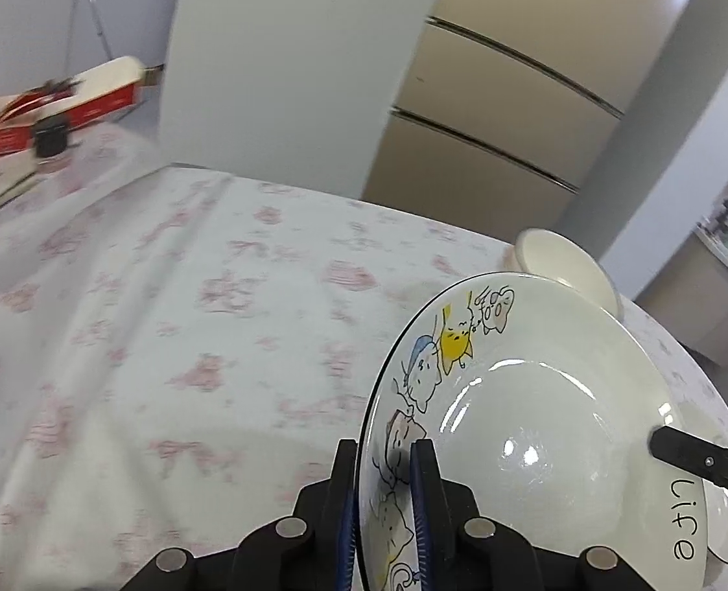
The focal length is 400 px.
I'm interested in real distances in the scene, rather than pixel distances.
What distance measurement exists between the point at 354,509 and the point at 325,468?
0.464ft

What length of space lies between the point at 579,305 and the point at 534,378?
0.149 feet

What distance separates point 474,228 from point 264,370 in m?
0.893

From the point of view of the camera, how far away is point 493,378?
6.49 inches

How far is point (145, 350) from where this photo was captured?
0.237 metres

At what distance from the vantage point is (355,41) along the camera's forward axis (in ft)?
3.874

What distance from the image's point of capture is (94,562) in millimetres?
133

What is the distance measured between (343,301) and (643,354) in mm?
228

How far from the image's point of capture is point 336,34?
1.169 metres

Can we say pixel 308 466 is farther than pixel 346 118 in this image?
No

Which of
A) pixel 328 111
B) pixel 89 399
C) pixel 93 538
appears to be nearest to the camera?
pixel 93 538

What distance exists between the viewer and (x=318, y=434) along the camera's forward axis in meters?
0.234

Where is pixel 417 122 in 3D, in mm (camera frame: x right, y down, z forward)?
(119, -414, 878)

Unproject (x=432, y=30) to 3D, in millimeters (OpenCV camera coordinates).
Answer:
(136, -592, 727)

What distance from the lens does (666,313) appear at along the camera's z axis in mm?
1162

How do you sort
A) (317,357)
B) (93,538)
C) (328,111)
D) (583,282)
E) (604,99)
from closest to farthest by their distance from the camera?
1. (93,538)
2. (317,357)
3. (583,282)
4. (604,99)
5. (328,111)

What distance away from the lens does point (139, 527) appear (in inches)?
6.19

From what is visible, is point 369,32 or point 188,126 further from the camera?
point 188,126

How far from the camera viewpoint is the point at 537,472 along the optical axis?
151 millimetres

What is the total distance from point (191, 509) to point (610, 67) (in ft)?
3.474

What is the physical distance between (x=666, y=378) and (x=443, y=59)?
765 millimetres

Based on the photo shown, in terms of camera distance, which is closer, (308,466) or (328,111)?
(308,466)

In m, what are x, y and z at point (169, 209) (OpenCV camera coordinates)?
(-0.188, -0.088, 0.348)
